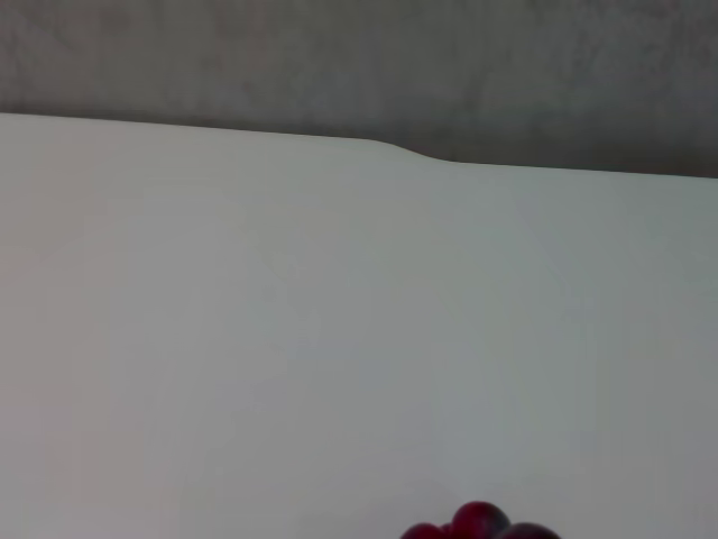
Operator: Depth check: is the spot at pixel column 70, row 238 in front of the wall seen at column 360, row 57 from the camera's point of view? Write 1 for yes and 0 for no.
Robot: 1
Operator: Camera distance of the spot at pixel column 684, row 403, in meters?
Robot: 0.309
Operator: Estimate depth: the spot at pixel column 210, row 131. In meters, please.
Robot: 0.459
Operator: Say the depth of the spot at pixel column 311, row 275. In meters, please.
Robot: 0.353
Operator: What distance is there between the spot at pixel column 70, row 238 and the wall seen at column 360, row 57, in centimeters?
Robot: 21.5
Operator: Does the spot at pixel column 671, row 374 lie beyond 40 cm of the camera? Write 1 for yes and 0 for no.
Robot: 0
